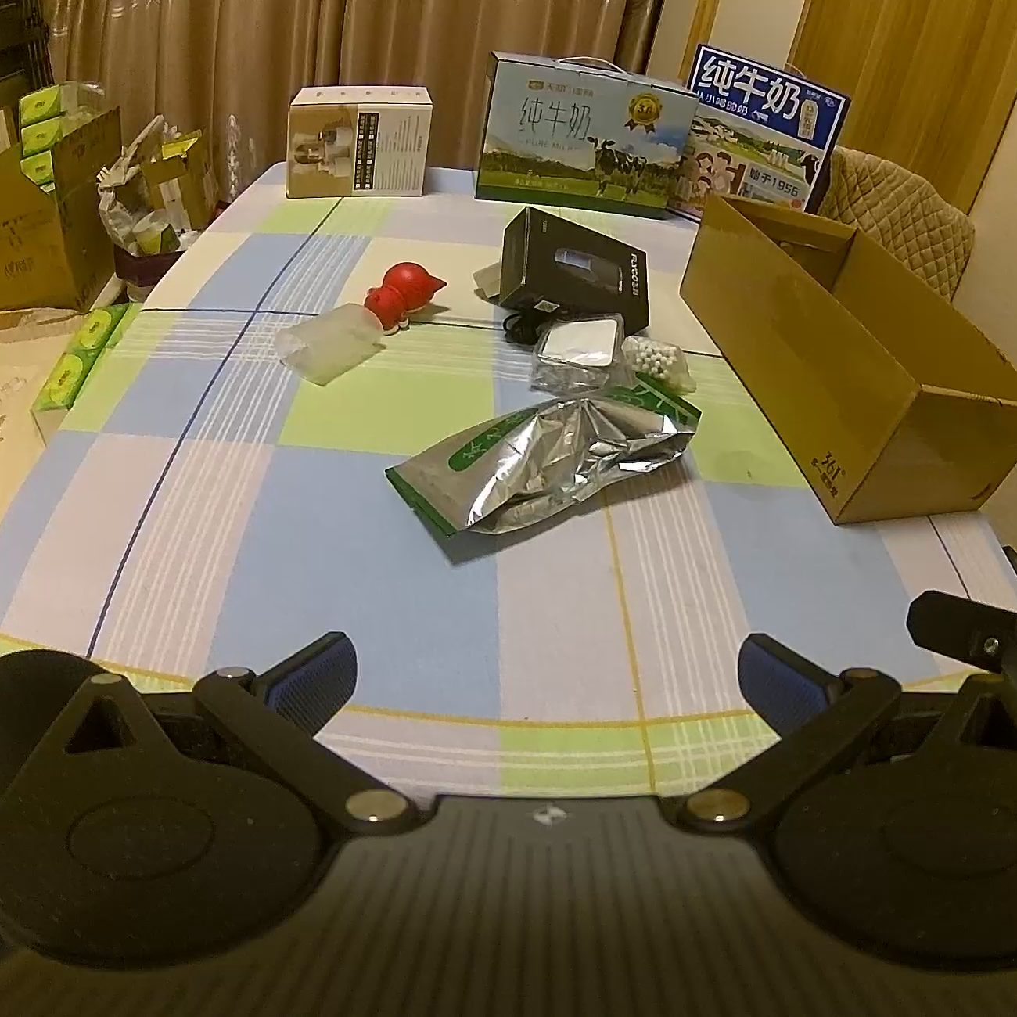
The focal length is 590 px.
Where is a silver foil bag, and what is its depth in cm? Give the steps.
Pixel: (504, 475)
Endpoints: (529, 408), (567, 508)
Span in the image = sqrt((567 - 529)^2 + (508 - 408)^2) = 107 px
True span: about 6.4 cm
Distance = focal length * true span / span in the image = 590 * 6.4 / 107 = 35.3 cm
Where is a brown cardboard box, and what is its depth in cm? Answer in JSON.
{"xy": [891, 400], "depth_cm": 33.1}
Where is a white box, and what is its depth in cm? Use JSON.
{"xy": [357, 139], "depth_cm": 59.4}
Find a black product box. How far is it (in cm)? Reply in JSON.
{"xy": [556, 263], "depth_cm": 44.1}
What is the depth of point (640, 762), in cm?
25.8
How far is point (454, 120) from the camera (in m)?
1.388
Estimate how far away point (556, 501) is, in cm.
34.6
